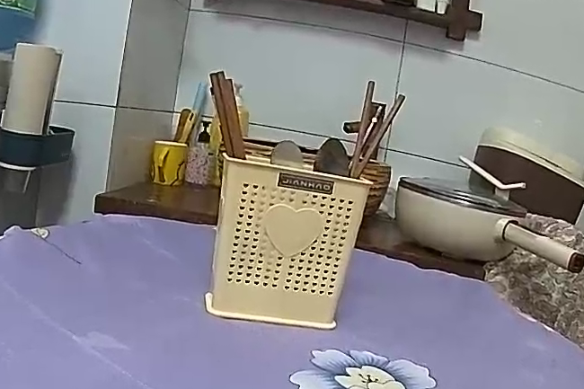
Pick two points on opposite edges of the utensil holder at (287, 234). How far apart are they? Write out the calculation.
Physical size ≈ 13.2 cm
Edge pixels: (216, 235), (351, 253)
Size in pixels = sqrt((351 - 216)^2 + (253 - 235)^2) = 136 px
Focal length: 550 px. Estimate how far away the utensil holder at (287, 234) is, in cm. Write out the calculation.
Distance = focal length * physical size / size in pixels = 550 * 13.2 / 136 = 53.4 cm
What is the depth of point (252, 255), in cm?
52.6
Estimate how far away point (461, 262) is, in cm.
100.6
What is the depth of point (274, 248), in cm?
52.5
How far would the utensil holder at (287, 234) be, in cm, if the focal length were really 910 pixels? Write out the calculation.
Distance = focal length * physical size / size in pixels = 910 * 13.2 / 136 = 88.3 cm
